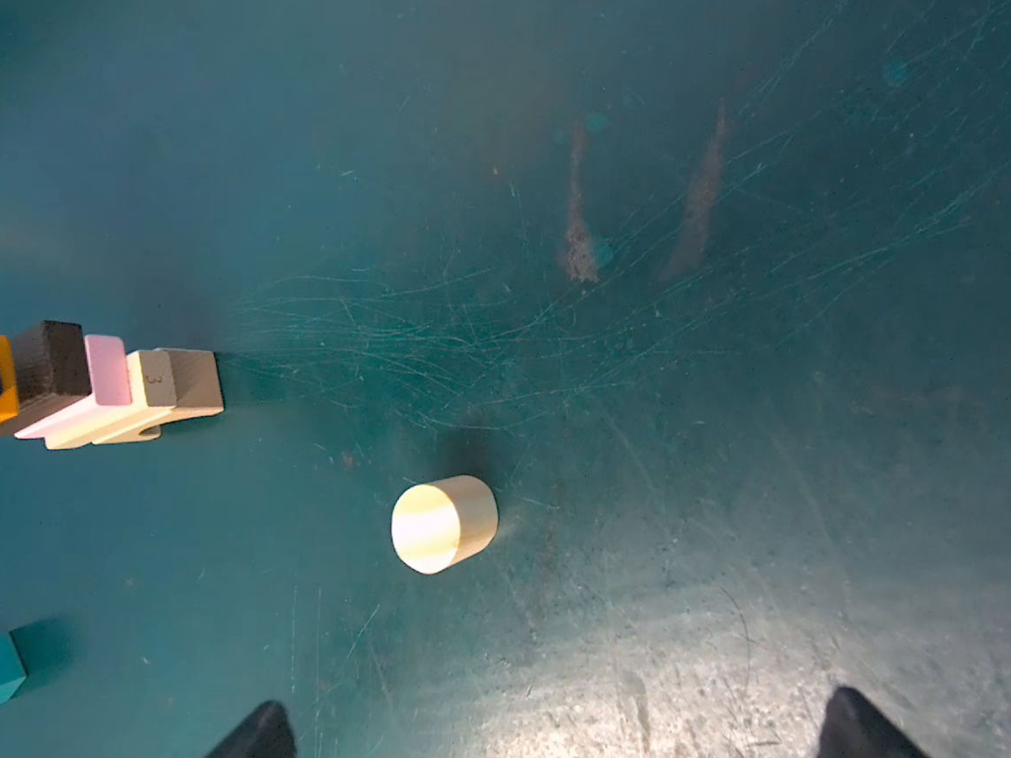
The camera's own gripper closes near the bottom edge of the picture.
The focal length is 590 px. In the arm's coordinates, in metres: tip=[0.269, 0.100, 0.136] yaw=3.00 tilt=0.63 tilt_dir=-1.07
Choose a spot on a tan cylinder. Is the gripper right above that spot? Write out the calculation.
Tan cylinder: at (442, 525)
Where the gripper would land: (676, 550)
Error right in the image ≈ -0.078 m
Error up in the image ≈ 0.008 m
Image right, in the arm's axes = (cos(yaw), sin(yaw)) = (cos(3.00), sin(3.00)) = (-0.990, 0.141)
Image up, in the arm's axes = (-sin(yaw), cos(yaw)) = (-0.141, -0.990)
Move = error right · image right + error up · image up = -0.078 · (-0.990, 0.141) + 0.008 · (-0.141, -0.990) = (0.076, -0.019) m
Goal = tip + move = (0.269, 0.100) + (0.076, -0.019) = (0.345, 0.081) m
Length of the move = √(0.076² + (-0.019)²) = 0.078 m
Lined up (within 0.02 m)? 0.078 ≥ 0.02, so no
